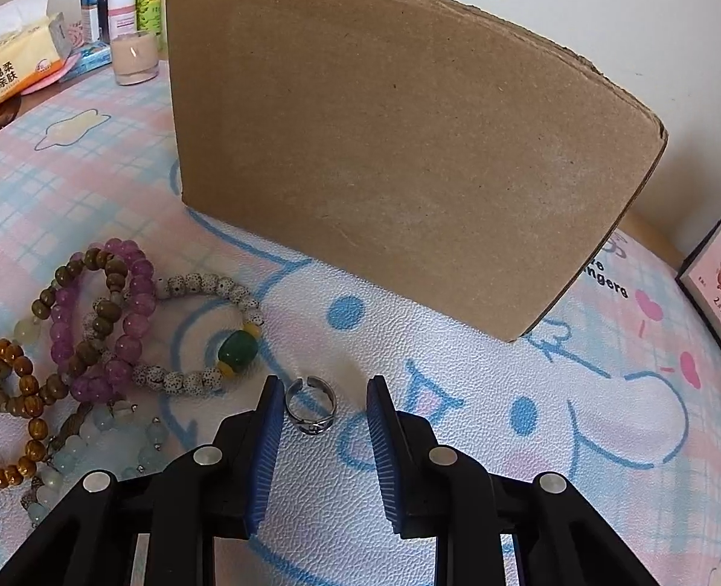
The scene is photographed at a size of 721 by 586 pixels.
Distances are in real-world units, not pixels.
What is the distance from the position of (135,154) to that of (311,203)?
14.7 centimetres

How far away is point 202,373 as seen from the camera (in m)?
0.125

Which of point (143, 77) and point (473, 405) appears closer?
point (473, 405)

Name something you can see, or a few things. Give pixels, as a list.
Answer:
- small silver ring [310, 403]

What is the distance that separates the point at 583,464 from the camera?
13.9cm

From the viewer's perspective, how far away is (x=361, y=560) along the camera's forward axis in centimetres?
10.0

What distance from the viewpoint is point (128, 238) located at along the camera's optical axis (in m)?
0.157

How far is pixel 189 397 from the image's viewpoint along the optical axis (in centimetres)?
12.1

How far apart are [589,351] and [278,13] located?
21.6 centimetres

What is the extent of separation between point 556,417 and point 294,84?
17.6 centimetres

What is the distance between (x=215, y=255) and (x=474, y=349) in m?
0.127

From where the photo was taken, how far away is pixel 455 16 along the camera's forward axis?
0.078m

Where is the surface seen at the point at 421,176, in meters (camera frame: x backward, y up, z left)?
(-0.121, 0.039, -0.021)

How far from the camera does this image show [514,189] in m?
0.110

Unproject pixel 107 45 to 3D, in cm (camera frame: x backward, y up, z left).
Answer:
(-29.8, 30.7, 29.7)

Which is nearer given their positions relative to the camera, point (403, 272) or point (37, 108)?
point (403, 272)

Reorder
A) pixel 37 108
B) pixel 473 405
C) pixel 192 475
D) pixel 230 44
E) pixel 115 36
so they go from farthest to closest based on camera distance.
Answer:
1. pixel 115 36
2. pixel 37 108
3. pixel 473 405
4. pixel 230 44
5. pixel 192 475

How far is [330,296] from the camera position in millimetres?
164
